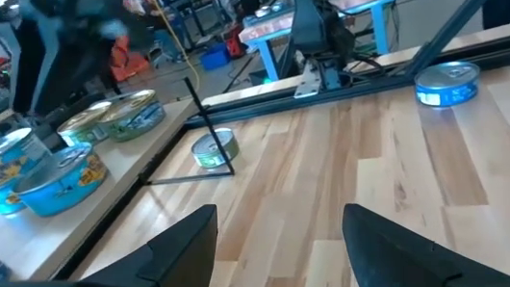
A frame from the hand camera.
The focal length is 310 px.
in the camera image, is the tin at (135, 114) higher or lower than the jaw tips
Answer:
Higher.
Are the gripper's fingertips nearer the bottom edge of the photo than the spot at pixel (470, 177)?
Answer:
Yes.
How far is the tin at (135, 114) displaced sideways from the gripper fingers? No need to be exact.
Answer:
Left: 163mm.
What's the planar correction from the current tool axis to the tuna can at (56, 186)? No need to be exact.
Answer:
Left: 201mm / down: 63mm.
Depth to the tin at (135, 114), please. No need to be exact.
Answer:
391mm.
